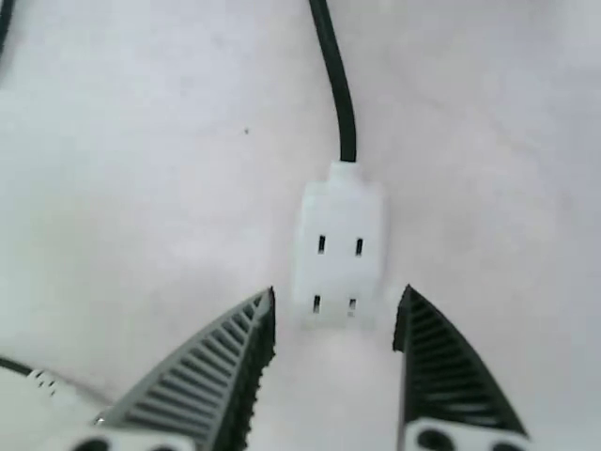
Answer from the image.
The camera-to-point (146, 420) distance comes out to 0.081 m.
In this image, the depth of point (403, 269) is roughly 0.159 m.
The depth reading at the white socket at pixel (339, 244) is 0.157 m.
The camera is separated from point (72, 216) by 0.161 m.
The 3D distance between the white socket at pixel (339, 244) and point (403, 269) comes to 0.026 m.
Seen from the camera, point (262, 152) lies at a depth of 0.147 m.
